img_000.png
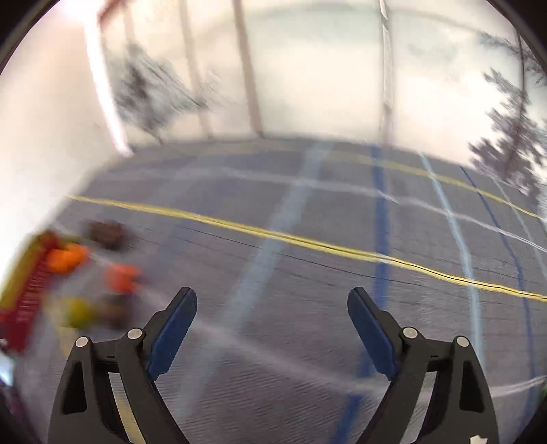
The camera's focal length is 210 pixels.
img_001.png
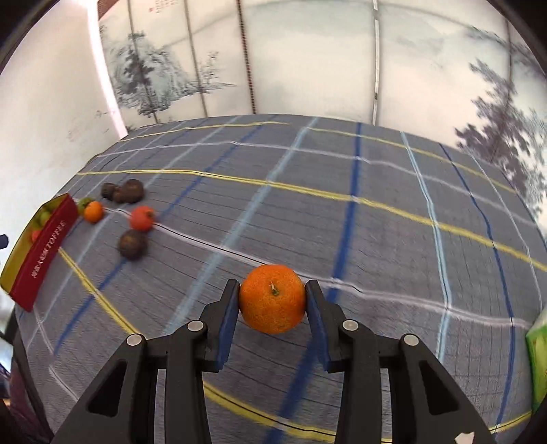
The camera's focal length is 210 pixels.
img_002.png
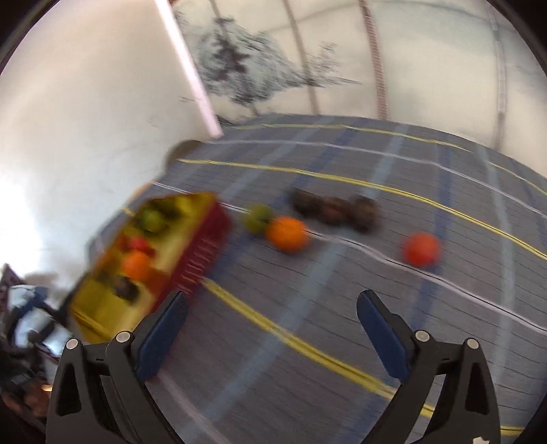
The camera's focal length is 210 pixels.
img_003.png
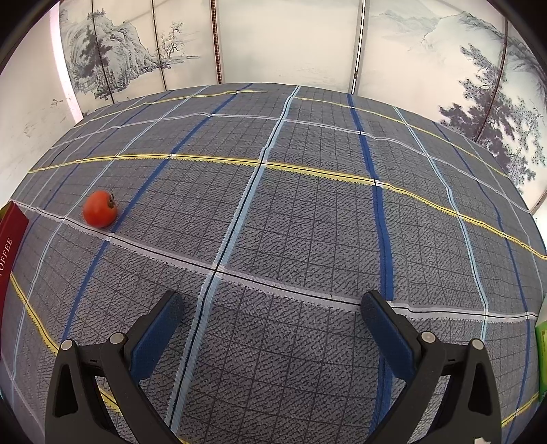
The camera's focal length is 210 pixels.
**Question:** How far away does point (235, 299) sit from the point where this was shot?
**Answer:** ~113 mm.

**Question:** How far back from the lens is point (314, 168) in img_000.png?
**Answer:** ~315 mm.

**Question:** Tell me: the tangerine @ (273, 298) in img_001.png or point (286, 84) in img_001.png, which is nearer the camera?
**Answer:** The tangerine @ (273, 298) in img_001.png.

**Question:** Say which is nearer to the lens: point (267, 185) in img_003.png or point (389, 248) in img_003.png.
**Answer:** Point (389, 248) in img_003.png.

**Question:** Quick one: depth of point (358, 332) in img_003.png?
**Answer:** ~99 mm.

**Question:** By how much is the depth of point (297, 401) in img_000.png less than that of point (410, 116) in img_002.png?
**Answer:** 475 mm.

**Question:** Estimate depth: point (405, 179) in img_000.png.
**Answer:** ~272 mm.

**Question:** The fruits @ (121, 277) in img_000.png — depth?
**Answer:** ~158 mm.

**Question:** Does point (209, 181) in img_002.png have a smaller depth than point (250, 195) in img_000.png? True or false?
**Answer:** False.

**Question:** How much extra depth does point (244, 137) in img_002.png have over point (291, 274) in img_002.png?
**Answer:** ~338 mm.

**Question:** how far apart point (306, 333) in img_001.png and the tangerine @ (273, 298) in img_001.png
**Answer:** ~50 mm.

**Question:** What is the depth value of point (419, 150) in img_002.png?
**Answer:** ~300 mm.

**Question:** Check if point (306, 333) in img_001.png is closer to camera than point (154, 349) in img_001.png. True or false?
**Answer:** False.

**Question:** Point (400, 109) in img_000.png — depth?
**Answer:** ~509 mm.

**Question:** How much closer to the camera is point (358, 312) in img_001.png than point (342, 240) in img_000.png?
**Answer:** 63 mm.

